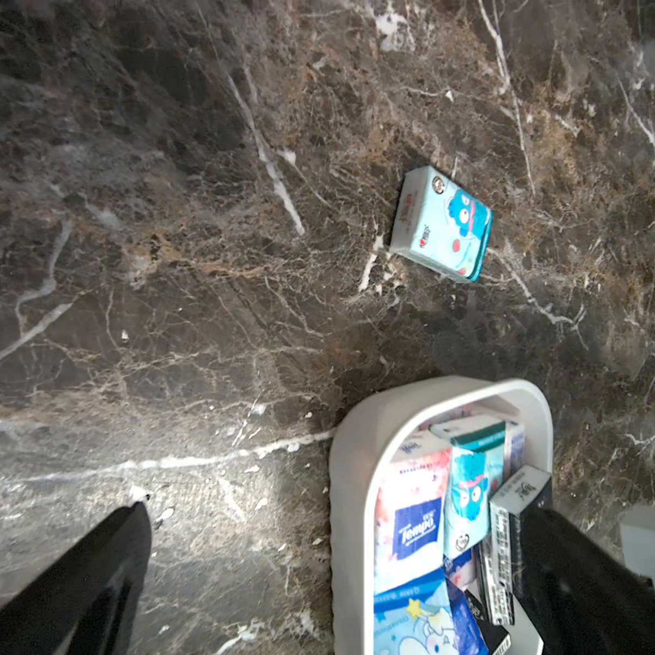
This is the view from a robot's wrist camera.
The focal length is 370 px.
**Is the teal cartoon pack at pixel [442, 226] on the left or right of the gripper as seen in the photo? Answer in a sentence.**
With respect to the fingers, the teal cartoon pack at pixel [442, 226] is located on the right.

**Estimate the camera's range to the teal cartoon pack at pixel [442, 226]. Answer in a sentence.**
The estimated depth of the teal cartoon pack at pixel [442, 226] from the camera is 24.0 cm.

**tell me up or down in the wrist image to point at the teal cartoon pack at pixel [442, 226]
Answer in a sentence.**
For pointing at the teal cartoon pack at pixel [442, 226], the required shift in the wrist image is up.

